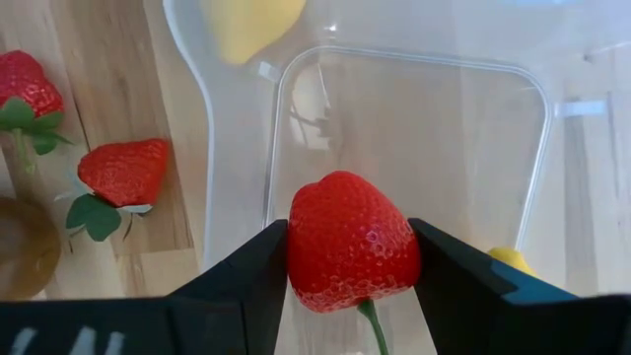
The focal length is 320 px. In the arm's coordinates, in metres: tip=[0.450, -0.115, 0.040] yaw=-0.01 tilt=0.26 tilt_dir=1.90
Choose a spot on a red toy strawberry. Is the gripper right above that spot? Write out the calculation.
Red toy strawberry: at (351, 242)
Where the gripper would land: (352, 231)
Offset right in the image ≈ -0.001 m
Offset up in the image ≈ 0.004 m
Image right, in the arm's axes = (cos(yaw), sin(yaw)) = (cos(-0.01), sin(-0.01)) = (1.000, -0.010)
Image up, in the arm's axes = (-sin(yaw), cos(yaw)) = (0.010, 1.000)
Move = offset right · image right + offset up · image up = -0.001 · (1.000, -0.010) + 0.004 · (0.010, 1.000) = (-0.001, 0.004) m
Goal = tip + move = (0.450, -0.115) + (-0.001, 0.004) = (0.449, -0.111) m
Length of the move = √((-0.001)² + 0.004²) = 0.004 m
Lined up (within 0.02 m)? 0.004 < 0.02, so yes
